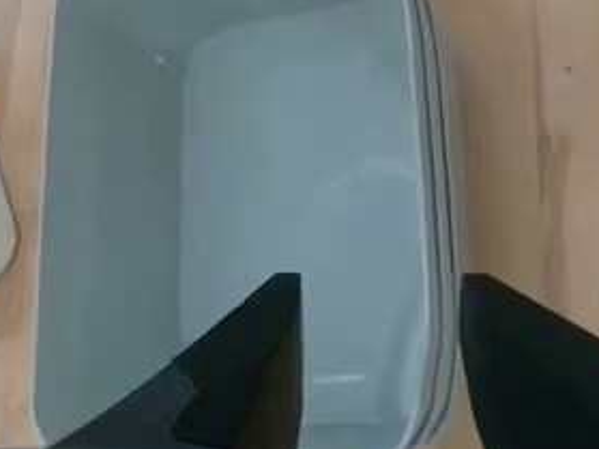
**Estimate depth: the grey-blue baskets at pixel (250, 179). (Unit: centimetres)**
33.0 cm

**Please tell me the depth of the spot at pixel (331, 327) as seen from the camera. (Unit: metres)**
0.316 m

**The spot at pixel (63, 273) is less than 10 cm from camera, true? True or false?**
false

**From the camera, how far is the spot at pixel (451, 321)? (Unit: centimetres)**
22.7 cm

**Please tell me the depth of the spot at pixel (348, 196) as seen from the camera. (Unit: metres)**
0.315 m

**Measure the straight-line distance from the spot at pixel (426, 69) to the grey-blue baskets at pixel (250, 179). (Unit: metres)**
0.116 m

